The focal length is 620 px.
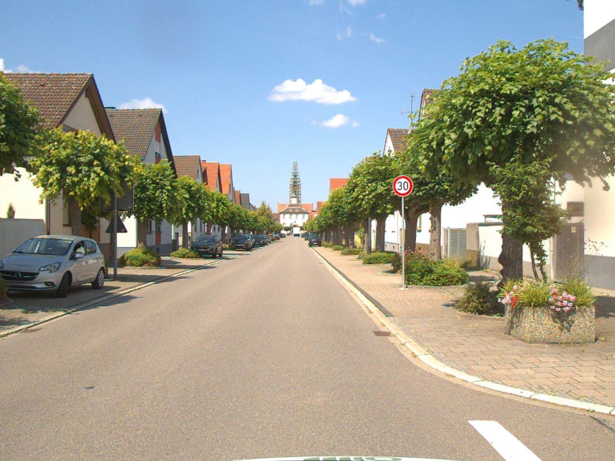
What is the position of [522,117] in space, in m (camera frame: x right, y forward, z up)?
(3.40, 9.73, 1.69)

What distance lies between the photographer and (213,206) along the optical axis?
167ft

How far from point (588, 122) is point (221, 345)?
6.60 metres

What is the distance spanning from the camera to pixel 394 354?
8.74 m

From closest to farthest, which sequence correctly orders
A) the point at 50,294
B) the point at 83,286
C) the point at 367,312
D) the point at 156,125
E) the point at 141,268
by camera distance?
the point at 367,312, the point at 50,294, the point at 83,286, the point at 141,268, the point at 156,125

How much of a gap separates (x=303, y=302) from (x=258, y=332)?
15.5 ft

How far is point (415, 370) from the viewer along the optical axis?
299 inches

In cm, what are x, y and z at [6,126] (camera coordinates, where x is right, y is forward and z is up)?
(-605, 1259, 199)

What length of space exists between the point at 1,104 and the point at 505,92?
387 inches

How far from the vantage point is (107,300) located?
54.7 feet

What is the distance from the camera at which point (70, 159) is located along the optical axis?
19.8 m

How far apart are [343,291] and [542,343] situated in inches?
403

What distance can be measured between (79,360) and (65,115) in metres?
21.6

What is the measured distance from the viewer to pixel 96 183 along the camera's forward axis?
19748mm

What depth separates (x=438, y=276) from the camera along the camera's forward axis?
18409 mm

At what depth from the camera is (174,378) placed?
22.4ft

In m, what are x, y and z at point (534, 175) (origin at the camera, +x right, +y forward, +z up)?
(3.46, 9.36, 0.80)

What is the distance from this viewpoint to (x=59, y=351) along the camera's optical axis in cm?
916

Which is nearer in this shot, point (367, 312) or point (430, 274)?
point (367, 312)

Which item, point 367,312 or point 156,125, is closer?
point 367,312

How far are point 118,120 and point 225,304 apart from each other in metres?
34.7

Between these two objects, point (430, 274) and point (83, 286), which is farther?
point (430, 274)

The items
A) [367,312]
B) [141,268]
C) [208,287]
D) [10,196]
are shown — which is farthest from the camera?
[141,268]
